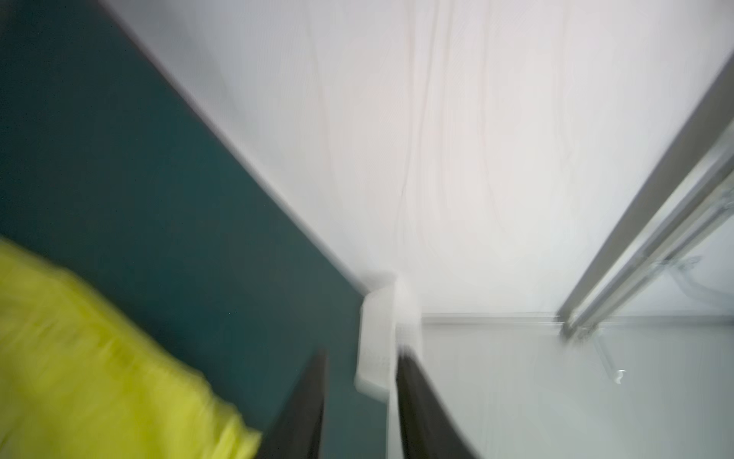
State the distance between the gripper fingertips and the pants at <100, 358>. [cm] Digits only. 22.7
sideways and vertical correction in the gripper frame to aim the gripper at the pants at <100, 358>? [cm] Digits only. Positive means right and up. (-19.9, -8.5)
